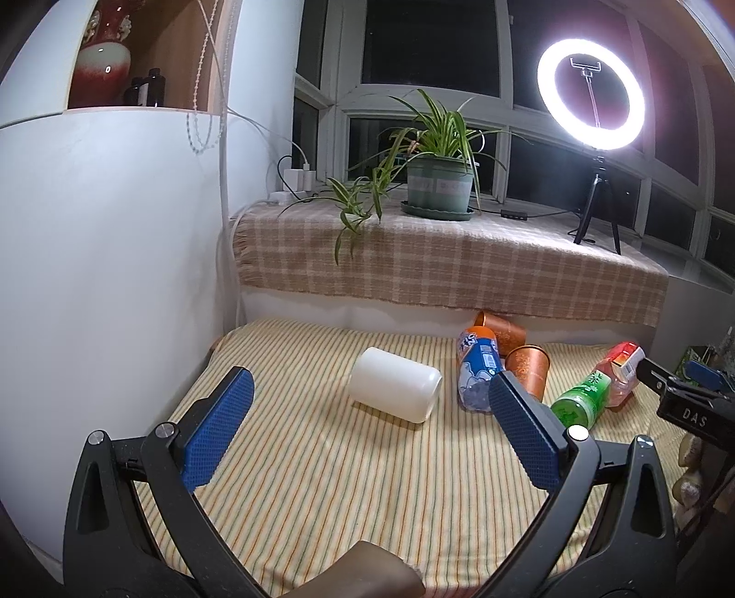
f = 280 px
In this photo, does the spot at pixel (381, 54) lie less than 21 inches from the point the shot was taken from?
No
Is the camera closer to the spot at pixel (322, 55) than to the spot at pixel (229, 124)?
No
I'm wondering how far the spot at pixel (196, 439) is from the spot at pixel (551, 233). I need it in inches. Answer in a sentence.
A string stretched from the spot at pixel (551, 233) to the spot at pixel (196, 439) would measure 24.7 inches.
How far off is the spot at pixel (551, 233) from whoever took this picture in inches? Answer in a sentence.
Seen from the camera, the spot at pixel (551, 233) lies at a depth of 19.2 inches.
